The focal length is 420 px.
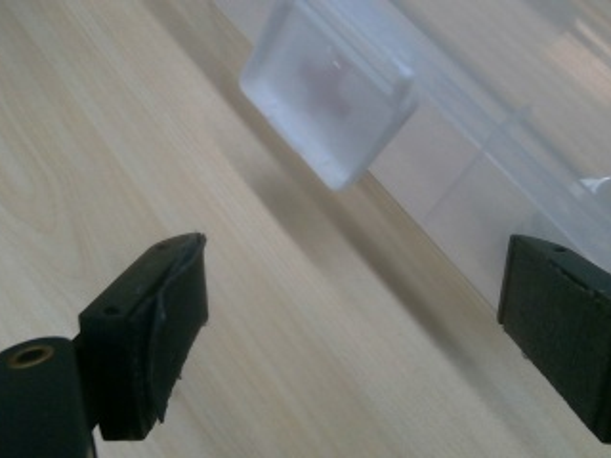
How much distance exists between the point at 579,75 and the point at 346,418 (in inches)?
9.37

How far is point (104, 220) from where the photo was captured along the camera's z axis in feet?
0.706

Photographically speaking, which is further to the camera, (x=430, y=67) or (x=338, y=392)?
(x=338, y=392)

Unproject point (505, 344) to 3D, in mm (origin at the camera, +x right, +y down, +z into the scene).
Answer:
(98, 57, 200)

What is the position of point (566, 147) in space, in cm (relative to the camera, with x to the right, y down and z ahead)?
(14.8, -4.6, 23.0)

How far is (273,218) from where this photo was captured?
0.217 meters

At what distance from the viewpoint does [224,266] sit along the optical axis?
209 mm

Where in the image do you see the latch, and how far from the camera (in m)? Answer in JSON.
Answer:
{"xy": [331, 90], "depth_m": 0.159}

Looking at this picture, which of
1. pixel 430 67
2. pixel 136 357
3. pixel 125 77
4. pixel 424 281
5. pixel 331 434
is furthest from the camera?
pixel 125 77

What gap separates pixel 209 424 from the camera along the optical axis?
0.619 ft

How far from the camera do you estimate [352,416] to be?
19.0 cm

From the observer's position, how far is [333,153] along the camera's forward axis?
0.164 metres

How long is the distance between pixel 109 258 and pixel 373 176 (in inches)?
5.60

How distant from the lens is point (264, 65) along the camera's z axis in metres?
0.173

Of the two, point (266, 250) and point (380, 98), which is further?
point (266, 250)

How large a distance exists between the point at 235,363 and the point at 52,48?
0.211 metres

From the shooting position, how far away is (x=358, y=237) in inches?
8.44

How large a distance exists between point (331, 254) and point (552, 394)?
0.125 metres
